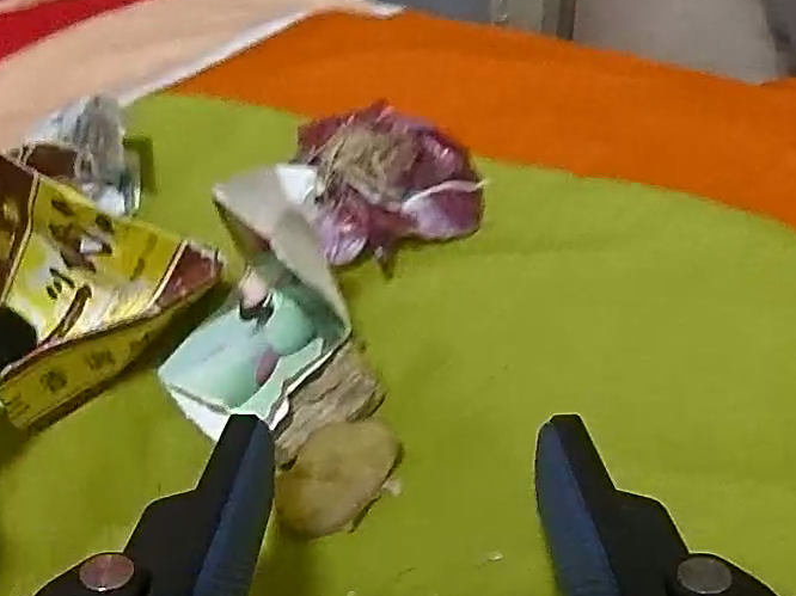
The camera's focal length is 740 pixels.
### How wide does the tan scrap measure (inches)?
0.7 in

### what depth is the tan scrap at
In inches, please.
5.2 in

